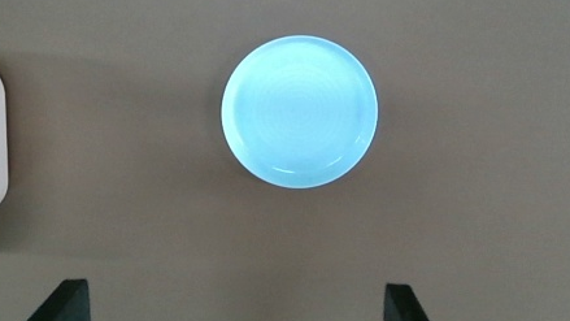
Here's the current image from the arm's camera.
the blue plate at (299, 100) horizontal offset from tool tip: right by 4.4 cm
the blue plate depth: 60.0 cm
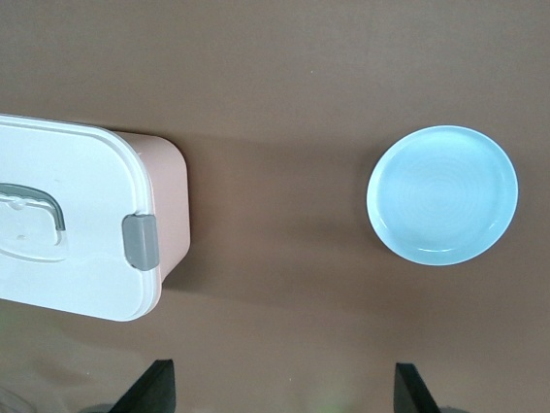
the blue plate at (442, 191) horizontal offset from tool tip: right by 18.1 cm
the blue plate depth: 48.1 cm
